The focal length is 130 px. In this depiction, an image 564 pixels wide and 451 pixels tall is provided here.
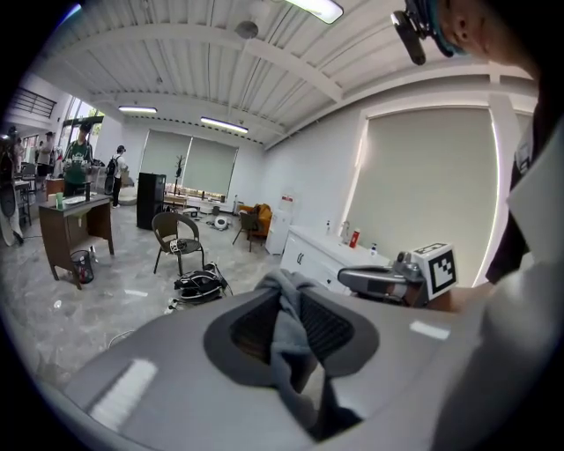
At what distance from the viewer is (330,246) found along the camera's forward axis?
1.155 m

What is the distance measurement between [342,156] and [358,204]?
736 millimetres

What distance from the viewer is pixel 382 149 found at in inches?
49.65

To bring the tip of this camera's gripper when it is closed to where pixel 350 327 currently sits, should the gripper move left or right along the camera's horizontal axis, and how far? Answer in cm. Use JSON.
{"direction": "right", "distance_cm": 2.6}

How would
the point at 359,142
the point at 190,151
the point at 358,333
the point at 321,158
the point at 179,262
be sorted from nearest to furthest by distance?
the point at 358,333
the point at 179,262
the point at 359,142
the point at 321,158
the point at 190,151

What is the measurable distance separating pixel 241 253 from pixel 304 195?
1525 mm

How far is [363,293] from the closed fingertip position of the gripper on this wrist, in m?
0.172

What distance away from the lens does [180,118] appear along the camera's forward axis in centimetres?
266.1

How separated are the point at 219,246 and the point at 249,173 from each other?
281.8 centimetres

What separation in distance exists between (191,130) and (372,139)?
469.0 centimetres

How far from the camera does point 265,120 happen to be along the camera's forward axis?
9.028 ft

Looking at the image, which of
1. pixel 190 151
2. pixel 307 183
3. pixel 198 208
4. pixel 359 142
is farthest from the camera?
pixel 198 208

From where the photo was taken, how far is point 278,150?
3742 millimetres

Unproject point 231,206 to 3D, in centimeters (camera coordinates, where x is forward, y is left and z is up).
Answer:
(416.3, 178.3, 58.6)

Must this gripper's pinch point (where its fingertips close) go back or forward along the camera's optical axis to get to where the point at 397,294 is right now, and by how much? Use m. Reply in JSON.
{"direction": "forward", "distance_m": 0.041}

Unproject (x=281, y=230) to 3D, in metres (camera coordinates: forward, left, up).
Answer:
(2.474, 0.071, -0.115)

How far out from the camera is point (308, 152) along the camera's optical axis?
236.6cm

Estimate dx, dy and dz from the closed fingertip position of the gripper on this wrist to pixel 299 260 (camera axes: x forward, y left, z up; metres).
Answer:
(1.277, -0.140, -0.335)

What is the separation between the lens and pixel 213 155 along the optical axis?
3.512m

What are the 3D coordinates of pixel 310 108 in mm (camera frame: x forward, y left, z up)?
(2021, -480, 2203)

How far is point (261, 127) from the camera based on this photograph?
3134mm

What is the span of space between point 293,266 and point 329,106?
8.118ft

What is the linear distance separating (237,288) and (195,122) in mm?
4816

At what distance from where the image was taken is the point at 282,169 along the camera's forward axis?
3.279 meters

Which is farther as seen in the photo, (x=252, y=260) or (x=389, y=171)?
(x=252, y=260)

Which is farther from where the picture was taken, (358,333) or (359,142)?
(359,142)

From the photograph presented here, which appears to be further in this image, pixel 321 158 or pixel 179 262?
pixel 321 158
